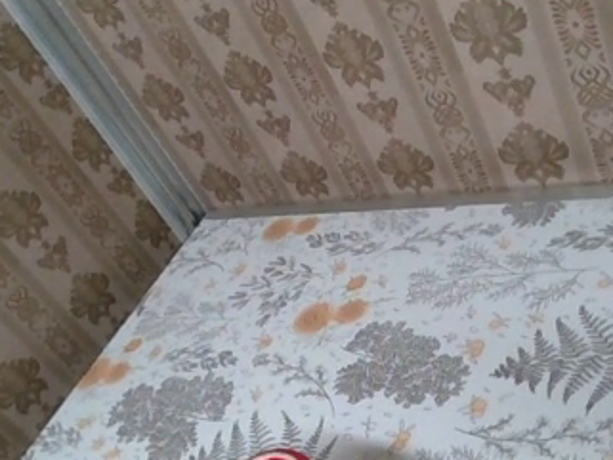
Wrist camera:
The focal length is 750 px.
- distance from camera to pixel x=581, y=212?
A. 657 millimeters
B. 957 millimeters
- A.
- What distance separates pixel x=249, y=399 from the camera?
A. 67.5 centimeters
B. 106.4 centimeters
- A.
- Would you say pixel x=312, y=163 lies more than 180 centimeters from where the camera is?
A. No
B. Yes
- A.
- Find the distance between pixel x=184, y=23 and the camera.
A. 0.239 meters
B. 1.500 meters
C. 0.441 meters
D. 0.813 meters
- D.
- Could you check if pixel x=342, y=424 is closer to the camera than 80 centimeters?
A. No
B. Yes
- B.
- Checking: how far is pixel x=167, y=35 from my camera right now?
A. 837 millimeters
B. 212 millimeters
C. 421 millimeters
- A.
